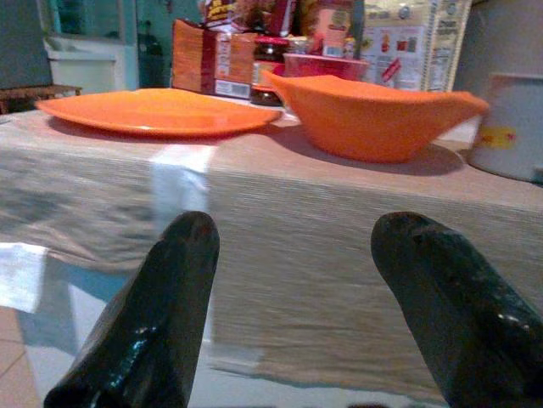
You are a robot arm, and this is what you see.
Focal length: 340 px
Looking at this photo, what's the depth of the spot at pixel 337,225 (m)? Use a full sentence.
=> By my estimate, the spot at pixel 337,225 is 0.24 metres from the camera.
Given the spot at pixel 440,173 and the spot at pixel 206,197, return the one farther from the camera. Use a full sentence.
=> Of the spot at pixel 440,173 and the spot at pixel 206,197, the one farther from the camera is the spot at pixel 440,173.
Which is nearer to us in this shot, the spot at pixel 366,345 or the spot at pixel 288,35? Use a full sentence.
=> Depth-wise, of the spot at pixel 366,345 and the spot at pixel 288,35, the nearer is the spot at pixel 366,345.
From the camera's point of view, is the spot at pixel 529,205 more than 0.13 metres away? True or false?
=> true
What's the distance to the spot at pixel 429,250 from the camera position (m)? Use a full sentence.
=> From the viewpoint of this photo, the spot at pixel 429,250 is 0.07 metres away.
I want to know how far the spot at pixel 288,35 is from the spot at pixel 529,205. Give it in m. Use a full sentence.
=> Measured in 3D, the distance from the spot at pixel 288,35 to the spot at pixel 529,205 is 0.50 metres.
